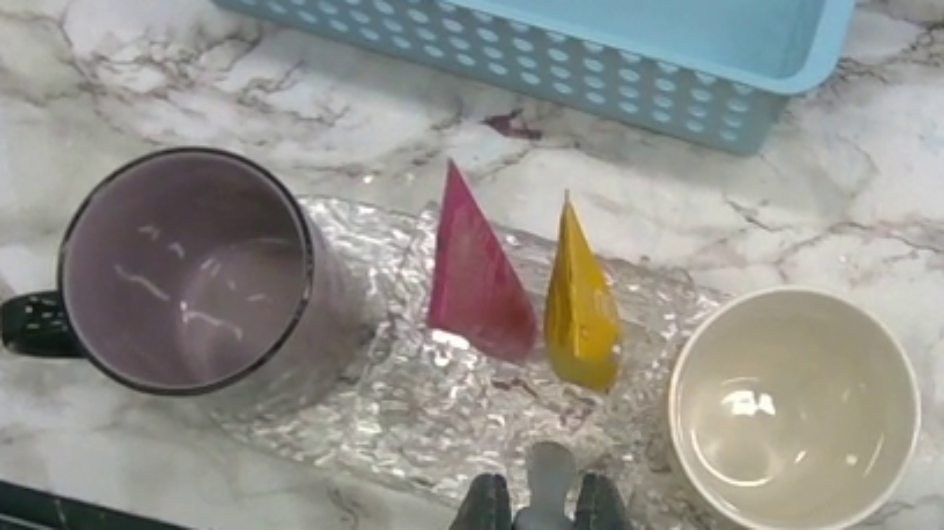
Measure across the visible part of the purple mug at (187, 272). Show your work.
Physical size ~ 11.7 cm
Endpoints: (64, 234), (365, 328)
Size in pixels = sqrt((365 - 64)**2 + (328 - 234)**2) = 315 px
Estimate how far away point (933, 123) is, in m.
0.414
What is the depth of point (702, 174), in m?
0.410
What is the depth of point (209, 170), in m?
0.325
